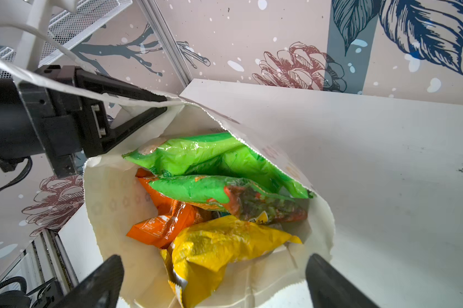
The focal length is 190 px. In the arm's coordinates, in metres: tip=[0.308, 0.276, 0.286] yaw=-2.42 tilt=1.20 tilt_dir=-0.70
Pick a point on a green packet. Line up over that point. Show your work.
Green packet: at (222, 193)
Where the gripper would land: (278, 307)
Error right in the picture ≈ -0.002 m
Error up in the picture ≈ 0.049 m
Picture right, in the arm's axes = (cos(yaw), sin(yaw)) = (cos(-2.42), sin(-2.42)) = (-0.751, -0.661)
Picture up, in the arm's axes = (-sin(yaw), cos(yaw)) = (0.661, -0.751)
Move = error right * picture right + error up * picture up = -0.002 * (-0.751, -0.661) + 0.049 * (0.661, -0.751) = (0.034, -0.035) m
Goal = tip + move = (0.308, 0.276) + (0.034, -0.035) = (0.342, 0.241) m
Distance to move = sqrt(0.034^2 + (-0.035)^2) = 0.049 m
Already lined up (within 0.02 m)? 0.049 >= 0.02, so no
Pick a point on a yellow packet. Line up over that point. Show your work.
Yellow packet: at (218, 241)
Where the gripper would land: (278, 307)
Error right in the picture ≈ -0.015 m
Error up in the picture ≈ 0.025 m
Picture right, in the arm's axes = (cos(yaw), sin(yaw)) = (cos(-2.42), sin(-2.42)) = (-0.751, -0.661)
Picture up, in the arm's axes = (-sin(yaw), cos(yaw)) = (0.661, -0.751)
Move = error right * picture right + error up * picture up = -0.015 * (-0.751, -0.661) + 0.025 * (0.661, -0.751) = (0.028, -0.009) m
Goal = tip + move = (0.308, 0.276) + (0.028, -0.009) = (0.336, 0.267) m
Distance to move = sqrt(0.028^2 + (-0.009)^2) = 0.029 m
Already lined up (within 0.02 m)? 0.029 >= 0.02, so no
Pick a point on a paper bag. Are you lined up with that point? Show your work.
Paper bag: at (111, 211)
Where the gripper would land: (278, 307)
Error right in the picture ≈ -0.141 m
Error up in the picture ≈ 0.070 m
Picture right, in the arm's axes = (cos(yaw), sin(yaw)) = (cos(-2.42), sin(-2.42)) = (-0.751, -0.661)
Picture up, in the arm's axes = (-sin(yaw), cos(yaw)) = (0.661, -0.751)
Move = error right * picture right + error up * picture up = -0.141 * (-0.751, -0.661) + 0.070 * (0.661, -0.751) = (0.152, 0.041) m
Goal = tip + move = (0.308, 0.276) + (0.152, 0.041) = (0.460, 0.317) m
Distance to move = sqrt(0.152^2 + 0.041^2) = 0.157 m
Lined up (within 0.02 m)? 0.157 >= 0.02, so no
